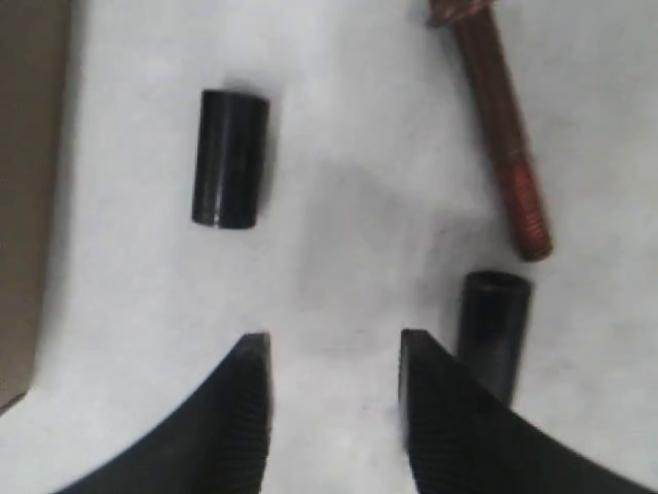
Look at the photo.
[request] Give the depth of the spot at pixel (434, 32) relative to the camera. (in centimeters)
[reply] Somewhere near 14.8cm.
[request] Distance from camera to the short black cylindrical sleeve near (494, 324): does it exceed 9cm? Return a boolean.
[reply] true
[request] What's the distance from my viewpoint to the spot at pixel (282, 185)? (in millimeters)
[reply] Depth: 157mm.
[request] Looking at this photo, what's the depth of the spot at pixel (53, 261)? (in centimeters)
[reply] I'd estimate 16.0cm.
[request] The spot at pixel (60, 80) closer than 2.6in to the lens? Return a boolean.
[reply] false
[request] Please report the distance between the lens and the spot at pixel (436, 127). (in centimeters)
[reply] Roughly 15.3cm.
